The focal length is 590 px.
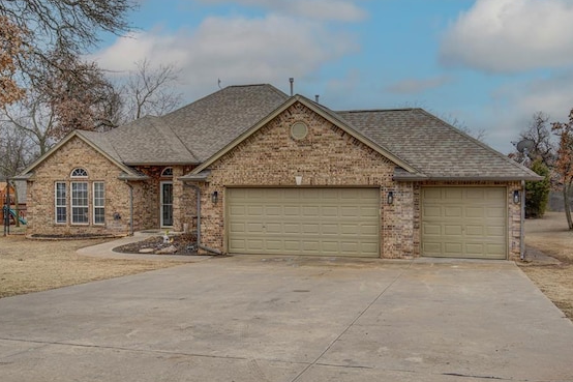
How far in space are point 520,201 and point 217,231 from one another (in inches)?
365

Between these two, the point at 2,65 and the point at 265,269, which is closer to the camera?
the point at 2,65

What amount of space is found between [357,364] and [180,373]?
1968 millimetres

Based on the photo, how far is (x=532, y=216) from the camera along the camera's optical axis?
3718 centimetres

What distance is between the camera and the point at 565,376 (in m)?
6.34

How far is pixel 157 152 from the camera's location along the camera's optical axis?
2561 cm

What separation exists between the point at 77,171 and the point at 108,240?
3914 millimetres

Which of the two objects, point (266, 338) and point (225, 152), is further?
point (225, 152)

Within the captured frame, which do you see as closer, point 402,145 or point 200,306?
point 200,306

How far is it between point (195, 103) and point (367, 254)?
605 inches

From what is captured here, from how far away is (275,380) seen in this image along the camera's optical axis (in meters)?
6.22

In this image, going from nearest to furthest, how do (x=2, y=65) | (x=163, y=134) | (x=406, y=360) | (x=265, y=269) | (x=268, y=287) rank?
(x=406, y=360)
(x=2, y=65)
(x=268, y=287)
(x=265, y=269)
(x=163, y=134)

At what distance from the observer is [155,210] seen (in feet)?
86.8

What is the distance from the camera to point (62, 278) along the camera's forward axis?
14399 mm

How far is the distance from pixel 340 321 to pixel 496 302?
3317 millimetres

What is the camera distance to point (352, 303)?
10.5m

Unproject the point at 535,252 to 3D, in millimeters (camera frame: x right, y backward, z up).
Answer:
(8275, -19966, -2028)

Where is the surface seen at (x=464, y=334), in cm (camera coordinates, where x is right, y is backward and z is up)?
(243, -817, -196)

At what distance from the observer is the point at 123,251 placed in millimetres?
20560

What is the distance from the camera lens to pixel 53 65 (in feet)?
37.8

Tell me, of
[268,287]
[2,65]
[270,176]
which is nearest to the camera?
[2,65]

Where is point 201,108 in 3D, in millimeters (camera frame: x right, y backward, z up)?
(-4266, -29607, 4136)

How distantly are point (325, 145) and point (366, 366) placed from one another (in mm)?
11893
